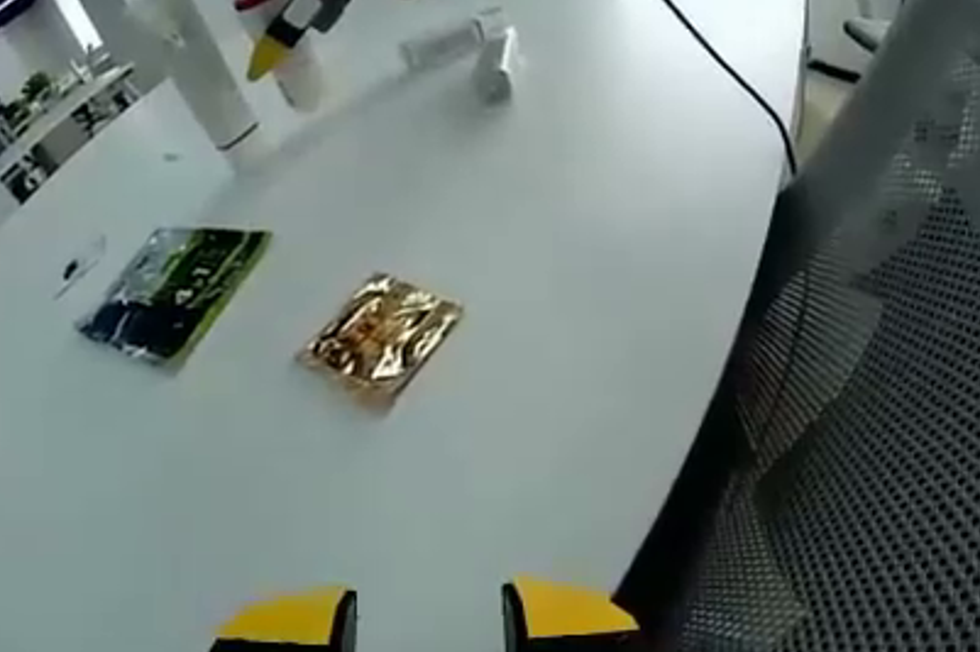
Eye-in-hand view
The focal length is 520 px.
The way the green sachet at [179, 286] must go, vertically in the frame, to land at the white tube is up.
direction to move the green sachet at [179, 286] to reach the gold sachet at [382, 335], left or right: right
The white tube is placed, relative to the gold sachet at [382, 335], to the left in this shot.
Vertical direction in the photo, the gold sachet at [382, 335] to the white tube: up.
